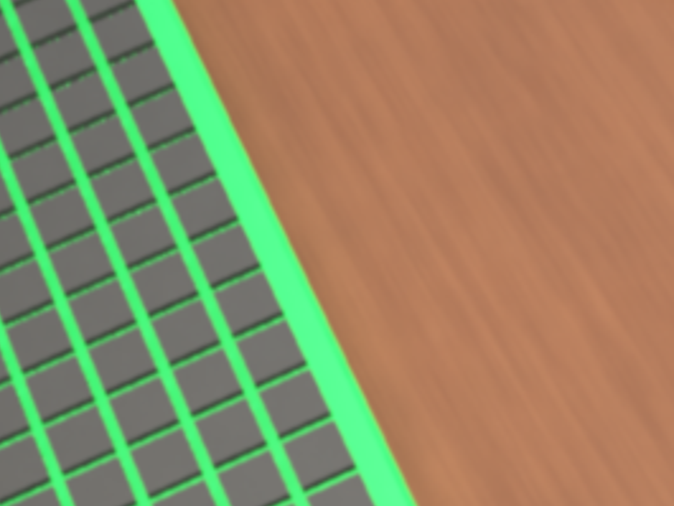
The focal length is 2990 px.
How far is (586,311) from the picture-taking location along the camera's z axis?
82.6 centimetres

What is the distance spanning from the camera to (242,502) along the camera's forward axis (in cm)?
79.5

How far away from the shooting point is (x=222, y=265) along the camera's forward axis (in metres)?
0.843

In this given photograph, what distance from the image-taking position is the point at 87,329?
33.11 inches

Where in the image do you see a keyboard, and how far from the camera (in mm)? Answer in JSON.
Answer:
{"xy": [52, 283], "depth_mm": 858}

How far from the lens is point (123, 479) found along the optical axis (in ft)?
2.651

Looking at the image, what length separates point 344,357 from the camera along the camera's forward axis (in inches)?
32.92

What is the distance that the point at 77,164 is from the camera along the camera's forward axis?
0.882 m
